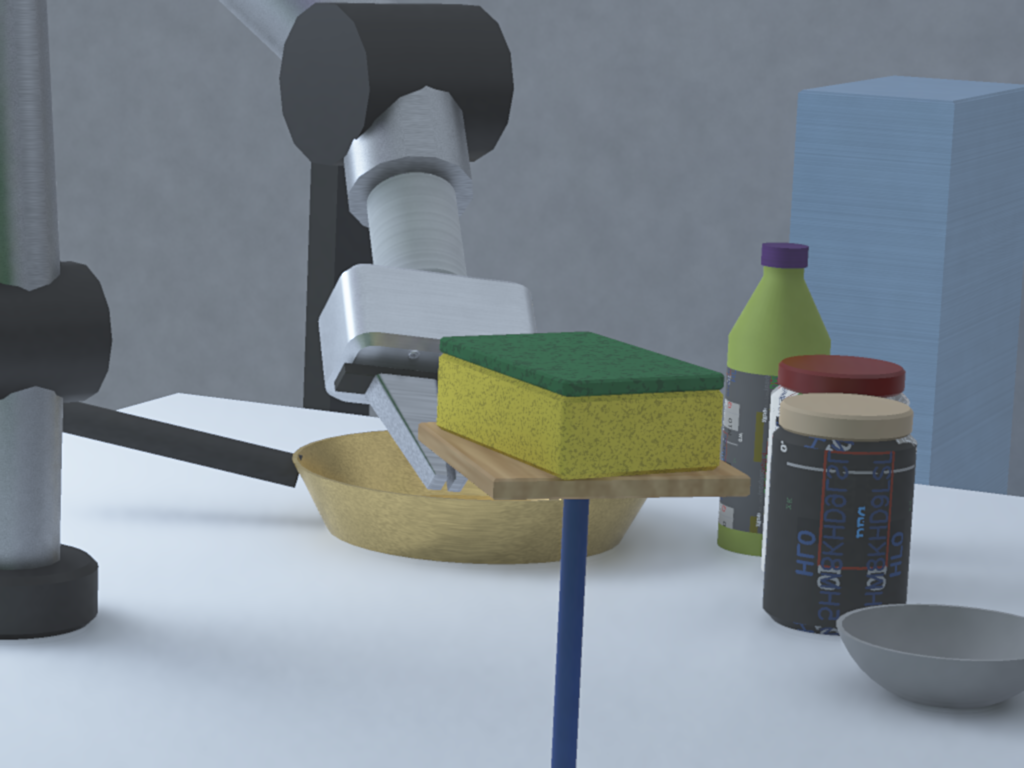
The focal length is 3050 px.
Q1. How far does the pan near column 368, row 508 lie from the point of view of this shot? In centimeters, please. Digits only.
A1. 189

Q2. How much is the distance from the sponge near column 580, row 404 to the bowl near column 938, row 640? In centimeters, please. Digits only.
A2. 63

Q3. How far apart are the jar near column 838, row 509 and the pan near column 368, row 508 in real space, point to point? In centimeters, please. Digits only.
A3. 32

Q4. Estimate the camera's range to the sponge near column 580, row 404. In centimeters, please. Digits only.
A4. 110

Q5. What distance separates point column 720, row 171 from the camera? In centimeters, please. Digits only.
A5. 455

